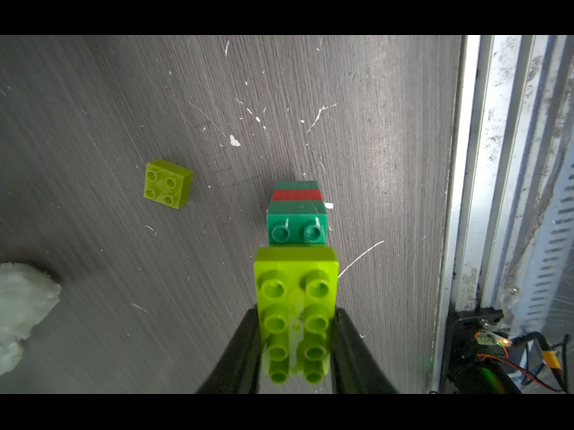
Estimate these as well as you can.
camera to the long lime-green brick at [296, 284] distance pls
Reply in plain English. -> From the lens, the long lime-green brick at [296, 284] is about 75 millimetres away.
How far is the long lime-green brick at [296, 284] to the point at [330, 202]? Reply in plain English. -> In the real scene, the long lime-green brick at [296, 284] and the point at [330, 202] are separated by 134 millimetres, point to point.
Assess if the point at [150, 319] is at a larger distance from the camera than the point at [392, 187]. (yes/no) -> Yes
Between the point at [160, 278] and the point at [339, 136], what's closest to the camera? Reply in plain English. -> Depth-wise, of the point at [160, 278] and the point at [339, 136], the nearer is the point at [339, 136].
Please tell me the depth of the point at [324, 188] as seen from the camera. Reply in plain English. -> The distance between the lens and the point at [324, 188] is 194 millimetres.
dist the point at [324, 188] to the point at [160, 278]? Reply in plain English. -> Going straight from the point at [324, 188] to the point at [160, 278] covers 216 millimetres.
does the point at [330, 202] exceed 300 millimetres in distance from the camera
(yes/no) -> No
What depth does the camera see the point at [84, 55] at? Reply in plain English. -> The picture puts the point at [84, 55] at a depth of 159 millimetres.
